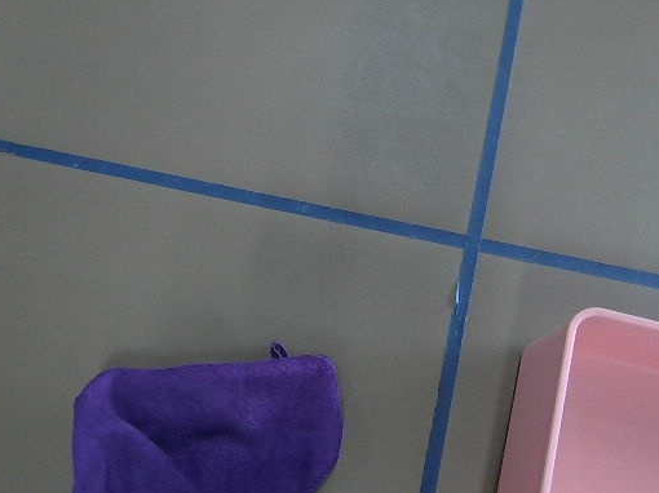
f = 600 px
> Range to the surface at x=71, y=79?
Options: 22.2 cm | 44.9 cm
44.9 cm
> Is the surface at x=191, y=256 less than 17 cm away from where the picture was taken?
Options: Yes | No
No
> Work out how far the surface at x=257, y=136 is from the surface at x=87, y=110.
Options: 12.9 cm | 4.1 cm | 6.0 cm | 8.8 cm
12.9 cm
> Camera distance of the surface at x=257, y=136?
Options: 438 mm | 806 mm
438 mm
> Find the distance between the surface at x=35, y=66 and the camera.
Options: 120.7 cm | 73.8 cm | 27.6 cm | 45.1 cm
45.1 cm
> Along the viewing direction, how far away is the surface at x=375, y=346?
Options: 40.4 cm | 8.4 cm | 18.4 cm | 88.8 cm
40.4 cm
